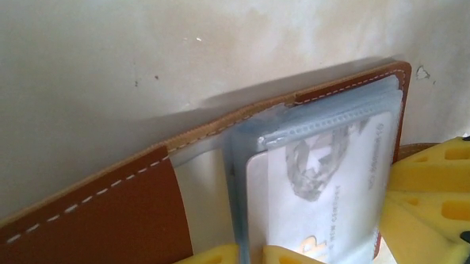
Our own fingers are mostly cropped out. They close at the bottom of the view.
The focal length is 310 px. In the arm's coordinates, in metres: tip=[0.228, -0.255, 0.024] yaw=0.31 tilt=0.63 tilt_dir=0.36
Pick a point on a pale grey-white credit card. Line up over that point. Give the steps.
Pale grey-white credit card: pixel (333, 183)
Going straight down, the gripper lands at: (251, 260)
Gap right in the image ≈ 0.027 m
Gap up in the image ≈ 0.021 m
Image right, in the arm's axes = (cos(yaw), sin(yaw)) = (cos(0.31), sin(0.31)) = (0.952, 0.305)
Image up, in the arm's axes = (-sin(yaw), cos(yaw)) = (-0.305, 0.952)
Move = gap right × image right + gap up × image up = 0.027 × (0.952, 0.305) + 0.021 × (-0.305, 0.952) = (0.019, 0.028) m
Target = tip + move = (0.228, -0.255) + (0.019, 0.028) = (0.247, -0.227) m
Length of the move = √(0.019² + 0.028²) = 0.034 m
Lined up to begin with (within 0.02 m)? 0.034 ≥ 0.02, so no
